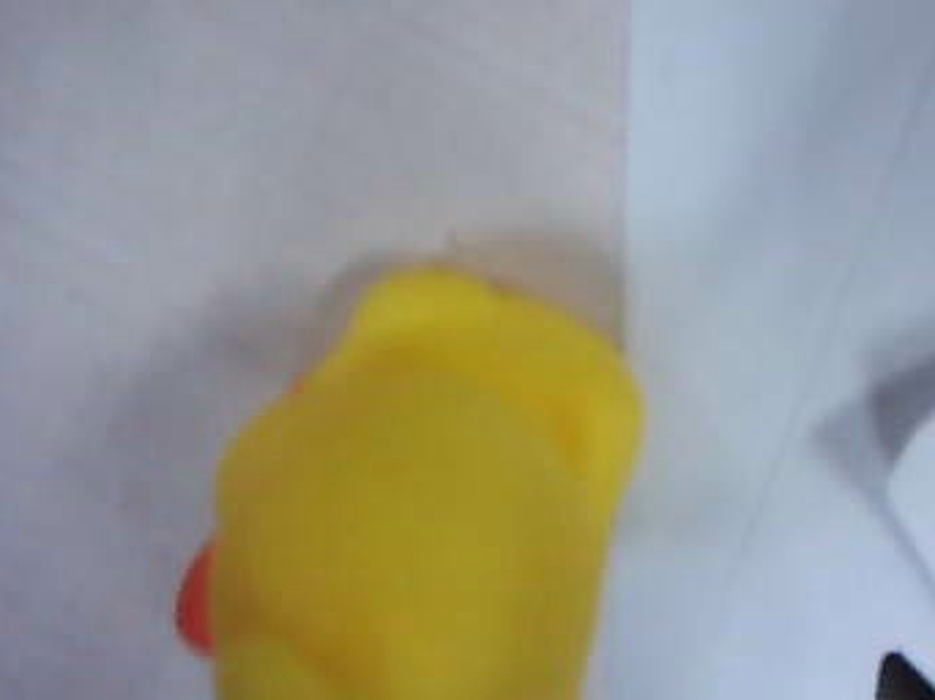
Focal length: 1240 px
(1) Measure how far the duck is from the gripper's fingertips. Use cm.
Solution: 0.6
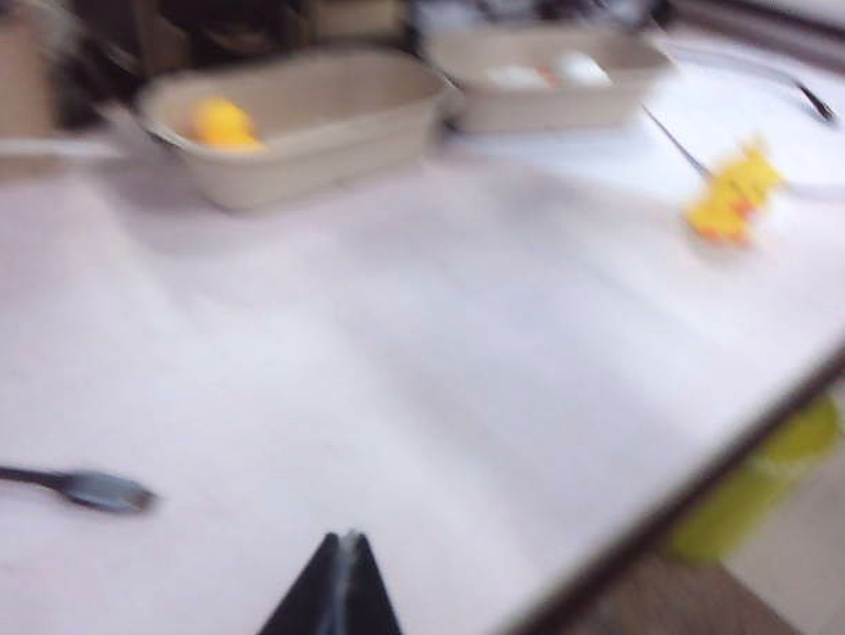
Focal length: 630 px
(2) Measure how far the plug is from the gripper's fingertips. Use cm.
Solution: 16.2
